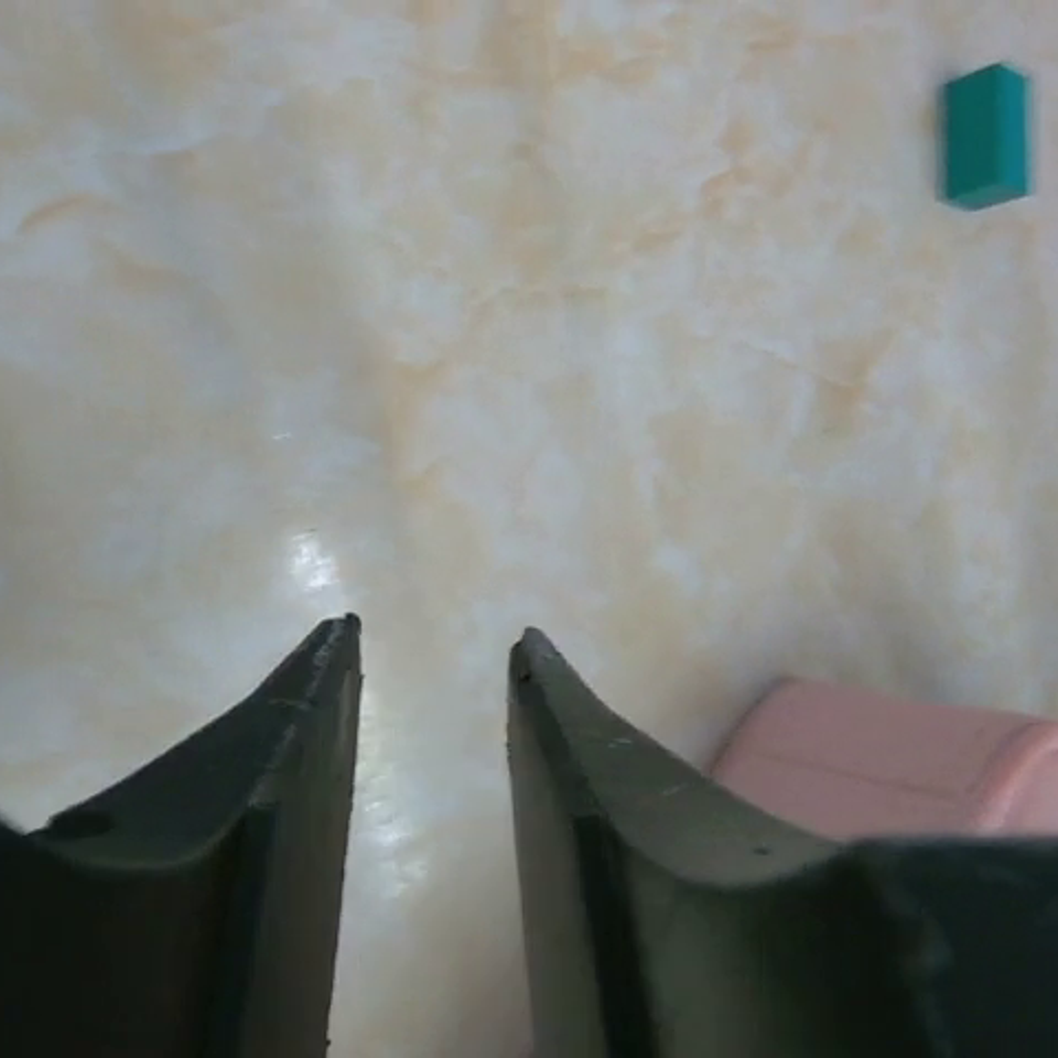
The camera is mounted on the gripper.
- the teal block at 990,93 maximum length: 56 mm
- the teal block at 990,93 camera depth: 385 mm
